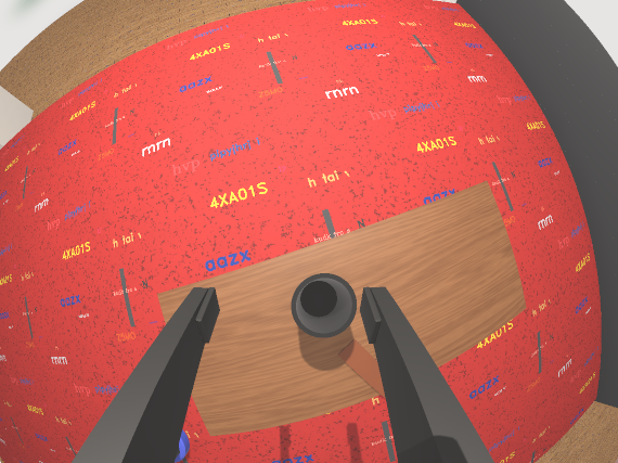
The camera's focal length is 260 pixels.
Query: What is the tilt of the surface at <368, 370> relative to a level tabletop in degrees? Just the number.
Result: 0
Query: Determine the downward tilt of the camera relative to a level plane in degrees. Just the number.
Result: 80
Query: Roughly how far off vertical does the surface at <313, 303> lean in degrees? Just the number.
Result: 90
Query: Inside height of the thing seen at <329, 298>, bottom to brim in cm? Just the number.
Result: 8.1
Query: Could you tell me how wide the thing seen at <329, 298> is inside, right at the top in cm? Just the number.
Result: 5.4
